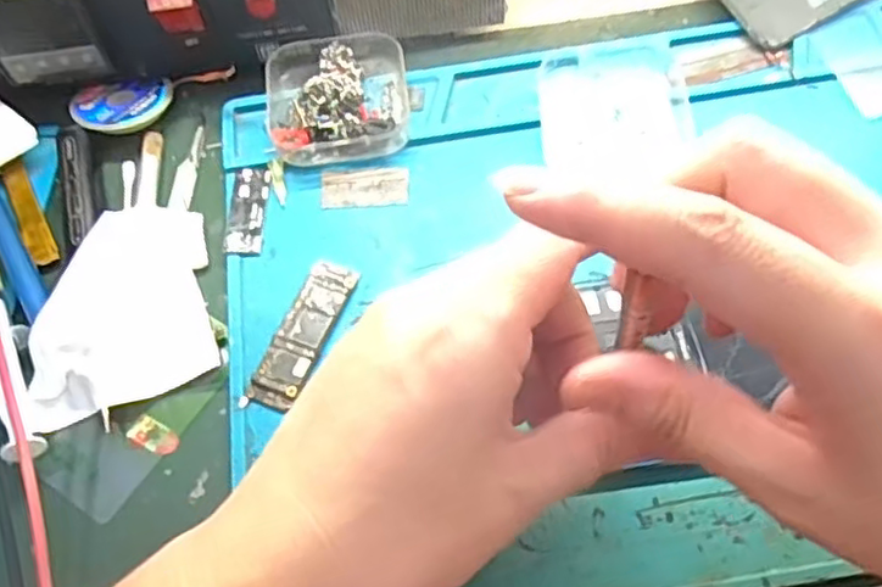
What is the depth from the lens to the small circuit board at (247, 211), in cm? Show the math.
Edge pixels: (254, 167), (241, 256)
Real size across the line of sight ≈ 3.9 cm
Size in pixels = √((254 - 241)² + (256 - 167)²) = 90 px
Focal length ≈ 760 px
Distance = focal length · real size / size in pixels = 760 · 3.9 / 90 = 32.9 cm
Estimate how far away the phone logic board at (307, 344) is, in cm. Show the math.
Edge pixels: (339, 265), (265, 405)
Real size across the line of sight ≈ 6.3 cm
Size in pixels = √((339 - 265)² + (405 - 265)²) = 158 px
Distance = focal length · real size / size in pixels = 760 · 6.3 / 158 = 30.3 cm
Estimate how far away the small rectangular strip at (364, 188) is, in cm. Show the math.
Edge pixels: (320, 190), (408, 186)
Real size across the line of sight ≈ 3.8 cm
Size in pixels = √((408 - 320)² + (190 - 186)²) = 88 px
Distance = focal length · real size / size in pixels = 760 · 3.8 / 88 = 32.8 cm
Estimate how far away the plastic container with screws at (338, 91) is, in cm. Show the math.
Edge pixels: (266, 102), (411, 101)
Real size across the line of sight ≈ 6.5 cm
Size in pixels = √((411 - 266)² + (102 - 101)²) = 145 px
Distance = focal length · real size / size in pixels = 760 · 6.5 / 145 = 34.1 cm
